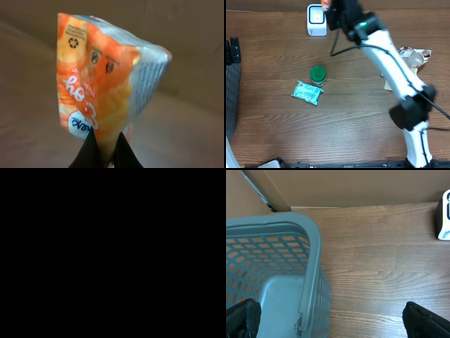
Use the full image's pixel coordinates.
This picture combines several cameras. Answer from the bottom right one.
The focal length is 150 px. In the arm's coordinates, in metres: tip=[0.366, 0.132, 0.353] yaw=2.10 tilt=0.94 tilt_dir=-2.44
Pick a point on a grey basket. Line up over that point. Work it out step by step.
Grey basket: at (287, 258)
Where the gripper would land: (359, 325)
Error right in the image ≈ -0.154 m
Error up in the image ≈ 0.145 m
Image right, in the arm's axes = (cos(yaw), sin(yaw)) = (cos(2.10), sin(2.10)) = (-0.505, 0.863)
Image up, in the arm's axes = (-sin(yaw), cos(yaw)) = (-0.863, -0.505)
Move = error right × image right + error up × image up = -0.154 × (-0.505, 0.863) + 0.145 × (-0.863, -0.505) = (-0.047, -0.206) m
New position = tip + move = (0.366, 0.132) + (-0.047, -0.206) = (0.319, -0.074) m
Length of the move = √((-0.047)² + (-0.206)²) = 0.211 m
Lined up before moving (within 0.02 m)? 0.211 ≥ 0.02, so no
